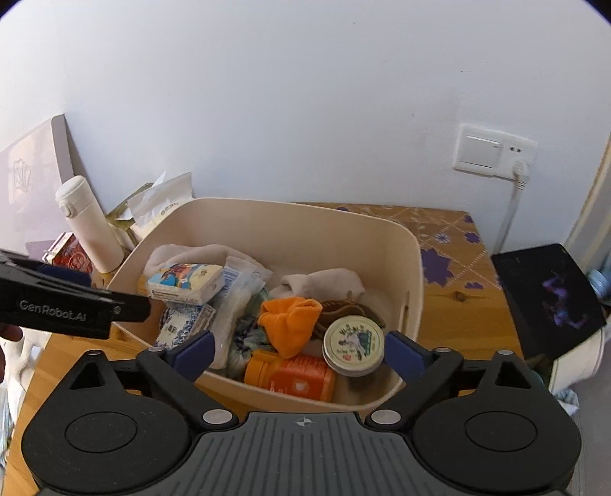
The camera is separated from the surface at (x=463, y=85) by 329 millimetres.
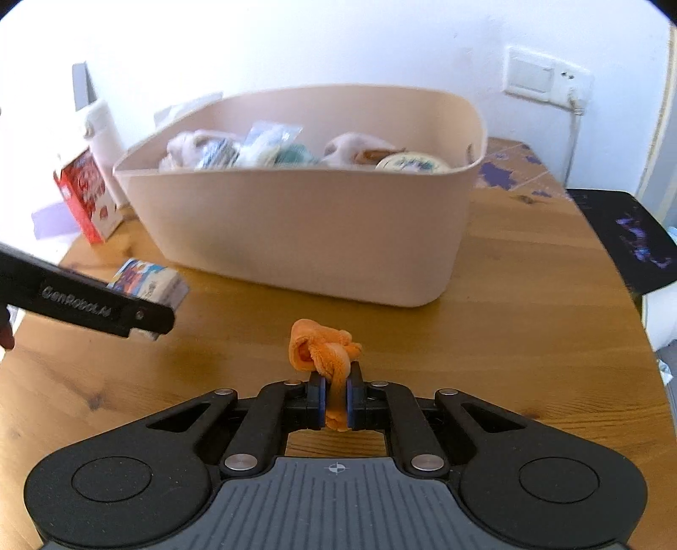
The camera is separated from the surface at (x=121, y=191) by 392 millimetres.
